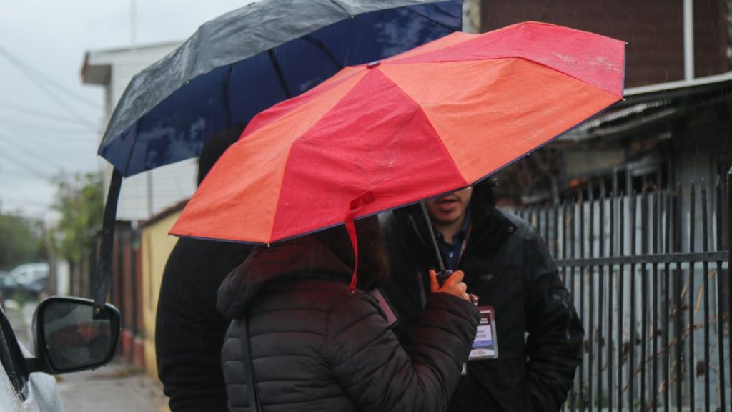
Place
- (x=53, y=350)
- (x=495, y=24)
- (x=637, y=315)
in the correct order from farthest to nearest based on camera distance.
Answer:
(x=495, y=24)
(x=637, y=315)
(x=53, y=350)

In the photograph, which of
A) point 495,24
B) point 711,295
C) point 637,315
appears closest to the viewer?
point 711,295

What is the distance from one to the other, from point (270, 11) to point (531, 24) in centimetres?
119

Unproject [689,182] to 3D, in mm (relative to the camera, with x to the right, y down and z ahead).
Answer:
(3286, -243, 8977)

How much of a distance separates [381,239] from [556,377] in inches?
46.0

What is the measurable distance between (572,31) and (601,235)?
1830mm

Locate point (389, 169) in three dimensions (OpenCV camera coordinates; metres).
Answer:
(0.06, -0.10, 2.29)

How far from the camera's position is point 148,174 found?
23.4 metres

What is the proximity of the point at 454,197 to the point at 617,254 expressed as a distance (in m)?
2.00

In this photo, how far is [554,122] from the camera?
95.3 inches

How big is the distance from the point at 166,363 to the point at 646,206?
2283mm

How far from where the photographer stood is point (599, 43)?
2.81m

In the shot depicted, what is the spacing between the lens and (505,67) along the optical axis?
2.61 meters

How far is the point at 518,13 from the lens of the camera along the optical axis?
37.4 ft

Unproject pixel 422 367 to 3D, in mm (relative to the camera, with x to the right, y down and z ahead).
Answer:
(158, 447, 2451)

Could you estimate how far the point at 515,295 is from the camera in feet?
11.2

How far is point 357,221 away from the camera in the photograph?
257 cm

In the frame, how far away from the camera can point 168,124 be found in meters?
4.10

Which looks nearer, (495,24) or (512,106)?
(512,106)

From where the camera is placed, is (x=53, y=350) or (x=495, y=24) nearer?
(x=53, y=350)

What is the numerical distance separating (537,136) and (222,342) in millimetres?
1484

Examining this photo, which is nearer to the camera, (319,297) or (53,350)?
(319,297)

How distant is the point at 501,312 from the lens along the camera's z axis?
3406mm
